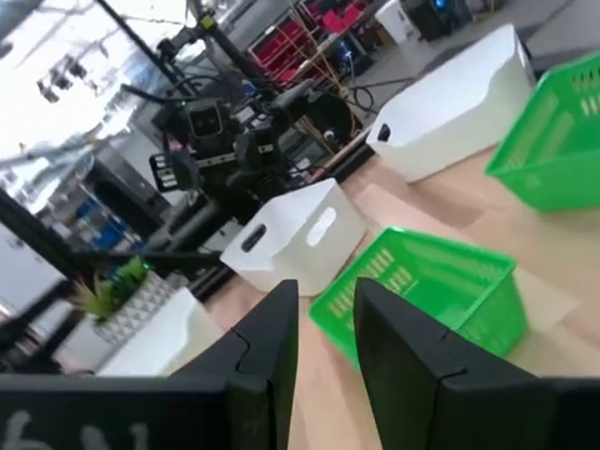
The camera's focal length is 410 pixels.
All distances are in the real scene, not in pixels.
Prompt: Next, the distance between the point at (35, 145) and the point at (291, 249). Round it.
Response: approximately 395 centimeters

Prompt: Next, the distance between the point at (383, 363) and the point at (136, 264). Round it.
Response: approximately 64 centimeters

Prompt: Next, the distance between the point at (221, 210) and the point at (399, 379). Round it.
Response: approximately 113 centimeters

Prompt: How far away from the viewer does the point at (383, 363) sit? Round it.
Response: approximately 8 centimeters

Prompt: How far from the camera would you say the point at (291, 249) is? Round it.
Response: approximately 47 centimeters

